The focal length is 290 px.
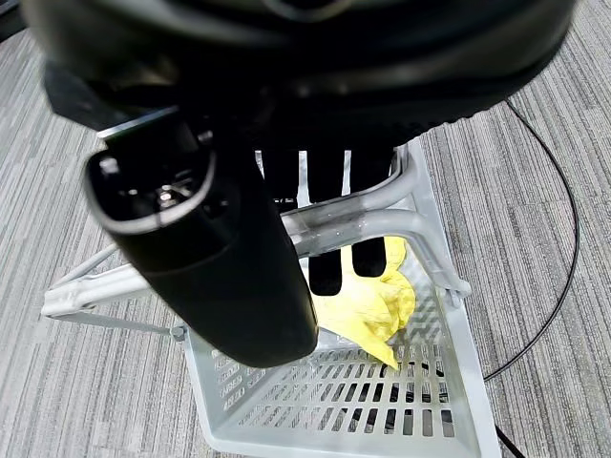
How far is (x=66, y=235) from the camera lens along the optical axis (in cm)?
113.1

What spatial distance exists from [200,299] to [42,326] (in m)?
1.303

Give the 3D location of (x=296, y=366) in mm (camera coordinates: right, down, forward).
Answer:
(-11, 166, 368)

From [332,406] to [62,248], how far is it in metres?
1.271

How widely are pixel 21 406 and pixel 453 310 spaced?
129.5 centimetres

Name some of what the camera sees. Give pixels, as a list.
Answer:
- yellow vegetable [367,305]

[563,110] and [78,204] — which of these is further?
[78,204]

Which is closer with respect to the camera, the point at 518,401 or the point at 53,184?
the point at 518,401

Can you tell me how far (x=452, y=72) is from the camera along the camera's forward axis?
50 millimetres

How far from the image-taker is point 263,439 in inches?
10.77

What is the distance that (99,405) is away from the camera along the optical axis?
0.778 m

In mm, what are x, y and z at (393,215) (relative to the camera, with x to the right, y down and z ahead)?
(31, -8, 101)

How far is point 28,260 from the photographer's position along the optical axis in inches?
45.89

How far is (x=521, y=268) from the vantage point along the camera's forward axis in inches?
21.82

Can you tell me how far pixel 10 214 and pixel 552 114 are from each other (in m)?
2.123

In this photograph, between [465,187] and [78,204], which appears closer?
[465,187]

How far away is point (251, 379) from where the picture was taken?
0.338 metres

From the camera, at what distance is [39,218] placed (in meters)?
1.254
